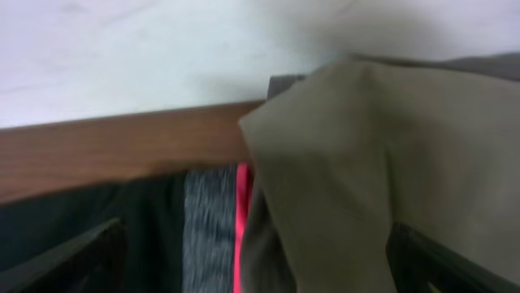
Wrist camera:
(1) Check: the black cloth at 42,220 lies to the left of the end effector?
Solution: Yes
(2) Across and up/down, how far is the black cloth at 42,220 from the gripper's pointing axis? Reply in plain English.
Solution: To center the black cloth at 42,220 on the tool axis, the gripper moves 177 millimeters to the left and 74 millimeters down.
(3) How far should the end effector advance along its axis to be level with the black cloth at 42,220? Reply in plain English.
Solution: For the fingertips to be even with the black cloth at 42,220, the arm must advance 96 millimeters.
